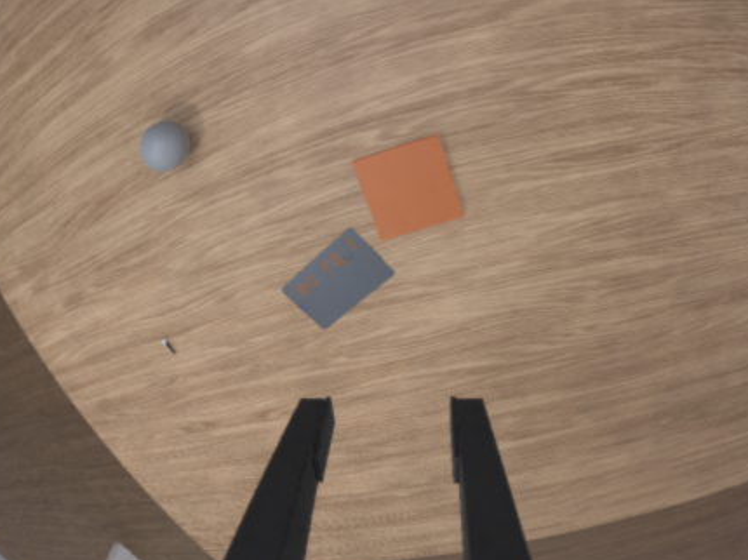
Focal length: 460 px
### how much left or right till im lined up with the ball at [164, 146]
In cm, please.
Close to 17.6 cm left.

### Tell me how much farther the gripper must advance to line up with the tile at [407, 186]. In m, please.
Approx. 0.242 m.

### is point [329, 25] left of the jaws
Yes.

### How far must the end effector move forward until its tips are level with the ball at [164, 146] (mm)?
About 212 mm.

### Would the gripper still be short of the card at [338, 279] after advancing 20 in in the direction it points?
No.

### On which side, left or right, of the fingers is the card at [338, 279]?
That's left.

